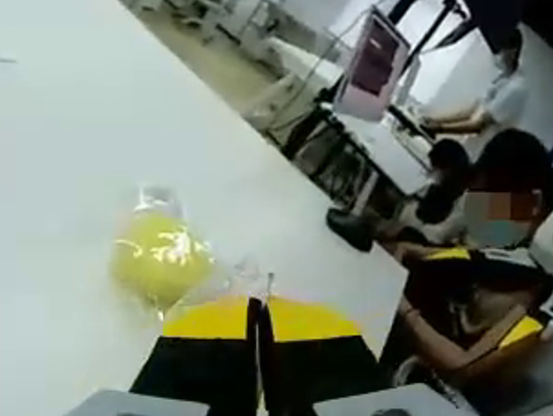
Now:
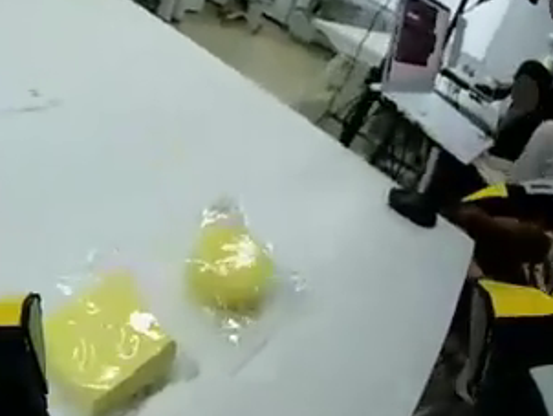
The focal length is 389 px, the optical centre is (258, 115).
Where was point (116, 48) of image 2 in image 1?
[74, 20]
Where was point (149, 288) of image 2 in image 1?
[75, 267]
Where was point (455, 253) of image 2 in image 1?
[387, 281]
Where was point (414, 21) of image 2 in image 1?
[376, 49]
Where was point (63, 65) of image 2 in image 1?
[19, 24]
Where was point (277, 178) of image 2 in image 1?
[217, 178]
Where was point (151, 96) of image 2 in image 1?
[101, 73]
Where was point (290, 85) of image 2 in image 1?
[235, 96]
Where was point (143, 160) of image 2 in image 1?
[85, 134]
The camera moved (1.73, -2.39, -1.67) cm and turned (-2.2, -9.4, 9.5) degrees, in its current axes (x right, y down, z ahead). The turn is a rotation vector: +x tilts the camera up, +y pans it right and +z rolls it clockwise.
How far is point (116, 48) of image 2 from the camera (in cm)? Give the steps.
Match in image 1: (74, 20)
Lens distortion: too large to triangulate
Depth by eye ~ 73.8 cm
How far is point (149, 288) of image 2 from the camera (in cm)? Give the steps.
Match in image 1: (75, 267)
Lens distortion: too large to triangulate
Depth by eye ~ 31.1 cm
